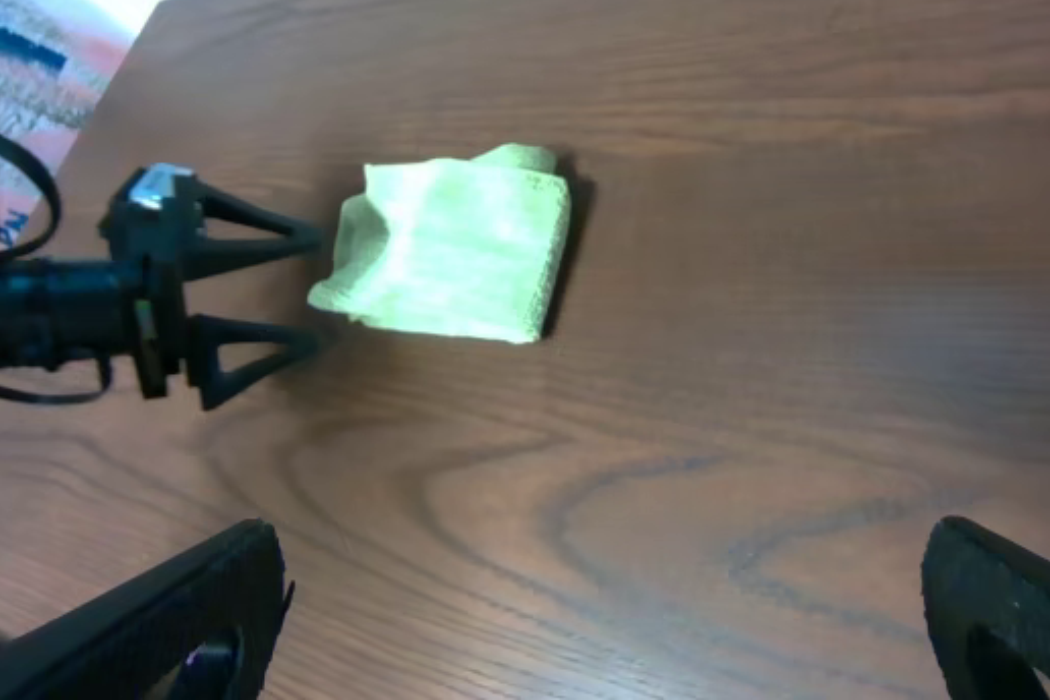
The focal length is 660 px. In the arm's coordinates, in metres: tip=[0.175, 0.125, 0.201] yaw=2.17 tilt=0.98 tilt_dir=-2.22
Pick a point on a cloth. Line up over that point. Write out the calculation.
Cloth: at (450, 235)
Spot straight below the gripper: (821, 636)
Offset right in the picture ~ -0.181 m
Offset up in the picture ~ 0.226 m
Picture right, in the arm's axes = (cos(yaw), sin(yaw)) = (cos(2.17), sin(2.17)) = (-0.564, 0.826)
Picture up, in the arm's axes = (-sin(yaw), cos(yaw)) = (-0.826, -0.564)
Move = offset right * picture right + offset up * picture up = -0.181 * (-0.564, 0.826) + 0.226 * (-0.826, -0.564) = (-0.085, -0.277) m
New position = tip + move = (0.175, 0.125) + (-0.085, -0.277) = (0.090, -0.152) m
Distance to move = sqrt((-0.085)**2 + (-0.277)**2) = 0.290 m
Lined up before moving (within 0.02 m)? 0.290 >= 0.02, so no
